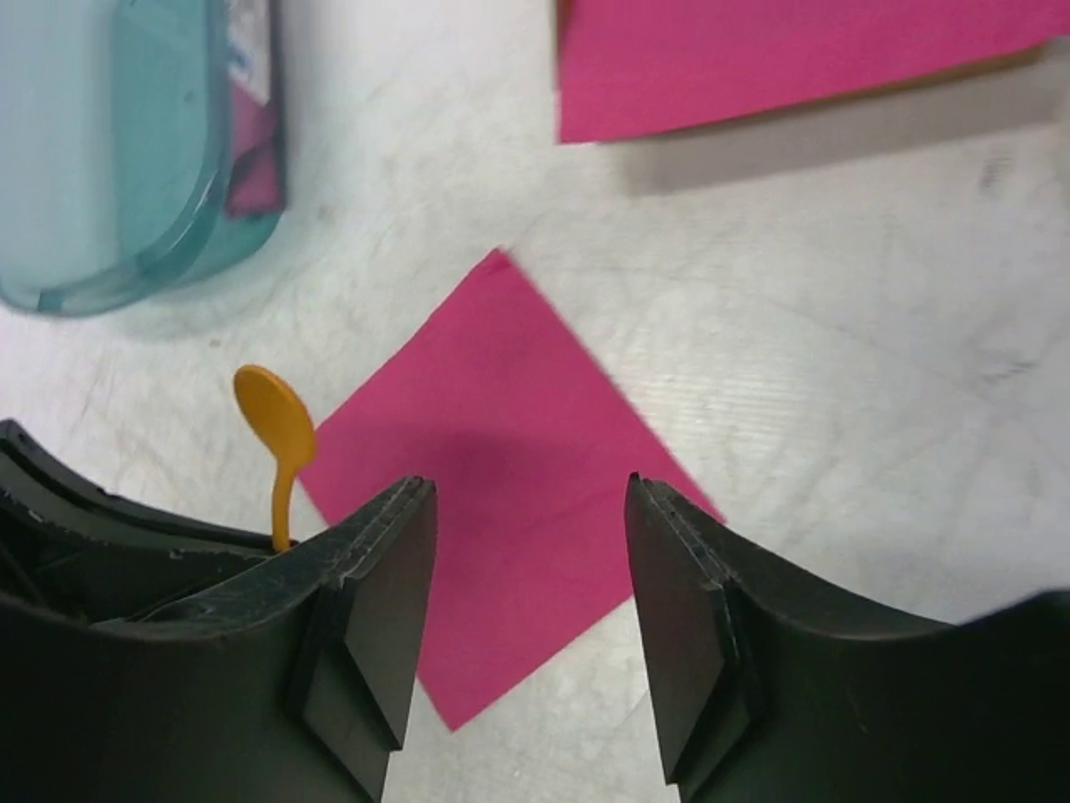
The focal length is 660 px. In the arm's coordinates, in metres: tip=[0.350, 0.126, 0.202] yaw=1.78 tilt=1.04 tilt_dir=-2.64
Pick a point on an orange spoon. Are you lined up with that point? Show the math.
Orange spoon: pixel (276, 414)
Spot straight below the gripper: (700, 474)
Offset right in the image ≈ -0.124 m
Offset up in the image ≈ 0.022 m
Image right, in the arm's axes = (cos(yaw), sin(yaw)) = (cos(1.78), sin(1.78)) = (-0.208, 0.978)
Image up, in the arm's axes = (-sin(yaw), cos(yaw)) = (-0.978, -0.208)
Move = offset right · image right + offset up · image up = -0.124 · (-0.208, 0.978) + 0.022 · (-0.978, -0.208) = (0.004, -0.126) m
Target = tip + move = (0.350, 0.126) + (0.004, -0.126) = (0.354, 0.000) m
Distance to move = √(0.004² + (-0.126)²) = 0.126 m
Lined up (within 0.02 m)? 0.126 ≥ 0.02, so no
